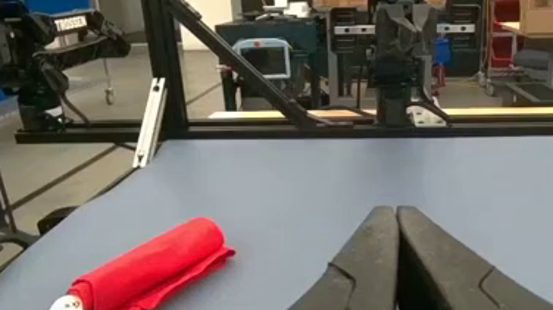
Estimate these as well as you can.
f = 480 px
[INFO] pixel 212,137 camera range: 782 millimetres
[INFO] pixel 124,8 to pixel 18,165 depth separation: 1480 millimetres
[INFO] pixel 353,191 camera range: 552 millimetres
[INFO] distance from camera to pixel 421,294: 77 millimetres
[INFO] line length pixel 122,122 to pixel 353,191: 460 millimetres
